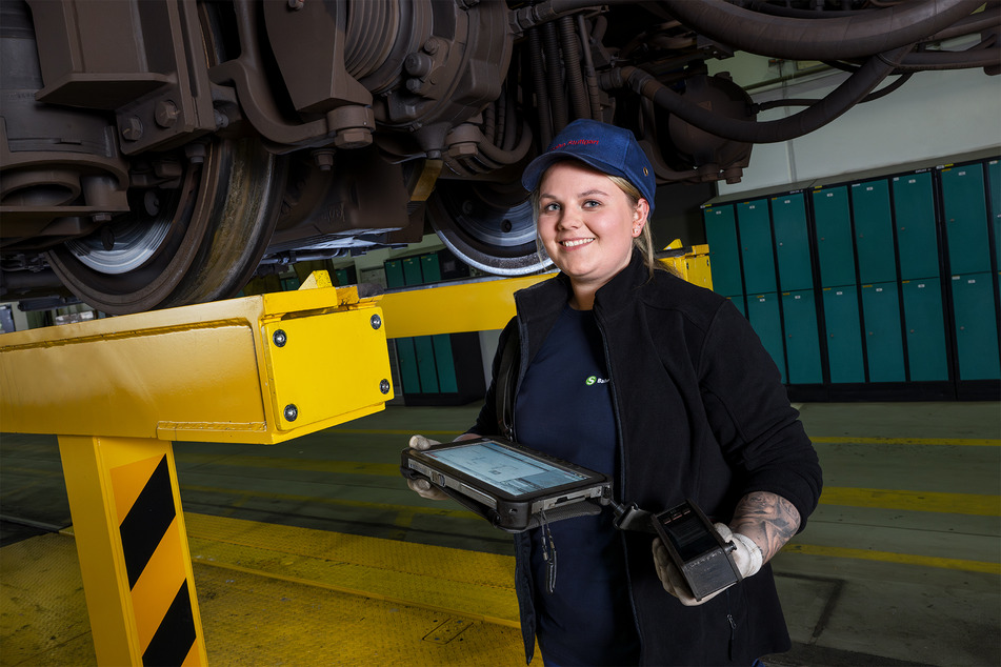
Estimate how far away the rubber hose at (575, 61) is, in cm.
266.0
